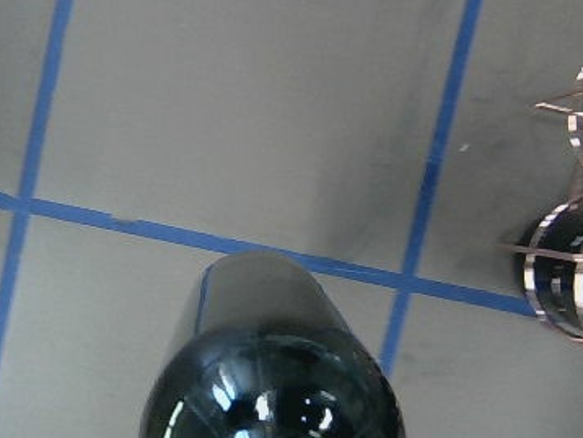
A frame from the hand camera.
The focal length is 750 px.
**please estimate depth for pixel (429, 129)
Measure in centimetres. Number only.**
48.0

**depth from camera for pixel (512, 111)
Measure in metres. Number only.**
0.485

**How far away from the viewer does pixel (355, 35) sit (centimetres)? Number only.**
47.3

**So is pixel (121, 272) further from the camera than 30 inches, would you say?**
no

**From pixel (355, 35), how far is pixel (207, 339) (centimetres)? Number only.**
30.8

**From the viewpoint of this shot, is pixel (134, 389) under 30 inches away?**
yes

